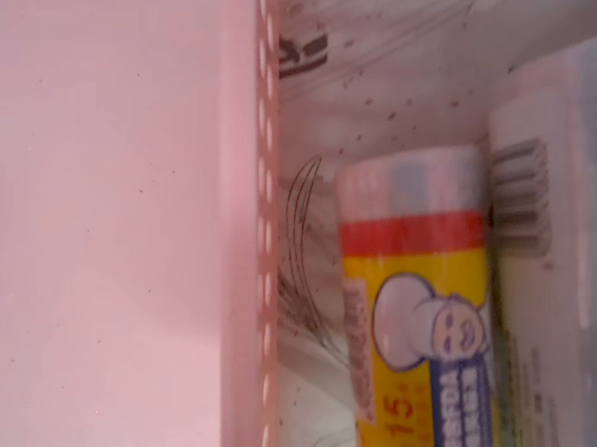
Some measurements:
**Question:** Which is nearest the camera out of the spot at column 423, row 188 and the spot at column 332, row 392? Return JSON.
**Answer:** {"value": "spot at column 423, row 188"}

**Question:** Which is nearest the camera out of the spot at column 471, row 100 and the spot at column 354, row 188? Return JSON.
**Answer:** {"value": "spot at column 354, row 188"}

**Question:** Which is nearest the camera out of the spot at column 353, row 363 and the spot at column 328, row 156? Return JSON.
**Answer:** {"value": "spot at column 353, row 363"}

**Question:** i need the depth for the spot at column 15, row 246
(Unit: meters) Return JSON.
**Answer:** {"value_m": 0.153}

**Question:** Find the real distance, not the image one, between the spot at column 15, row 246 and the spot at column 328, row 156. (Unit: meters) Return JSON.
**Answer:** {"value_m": 0.133}

